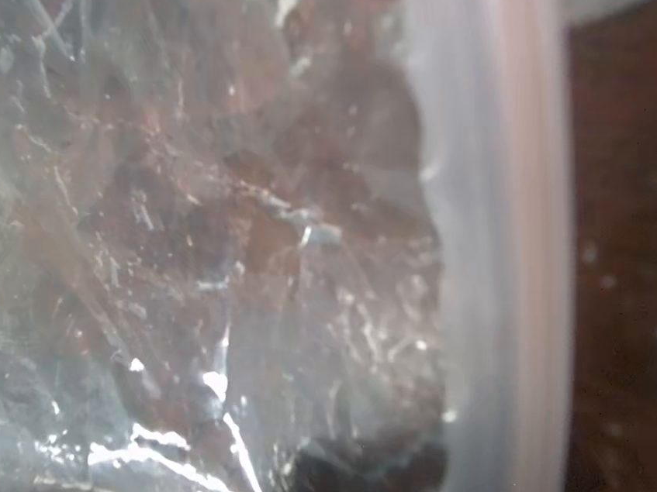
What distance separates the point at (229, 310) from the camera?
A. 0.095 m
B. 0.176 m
A
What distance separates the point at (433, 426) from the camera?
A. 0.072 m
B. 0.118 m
A
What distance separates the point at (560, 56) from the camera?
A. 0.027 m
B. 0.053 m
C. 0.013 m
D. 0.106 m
B
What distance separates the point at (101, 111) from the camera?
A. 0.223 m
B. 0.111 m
B
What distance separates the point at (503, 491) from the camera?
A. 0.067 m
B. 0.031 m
A
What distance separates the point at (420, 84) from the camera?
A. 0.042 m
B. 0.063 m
B
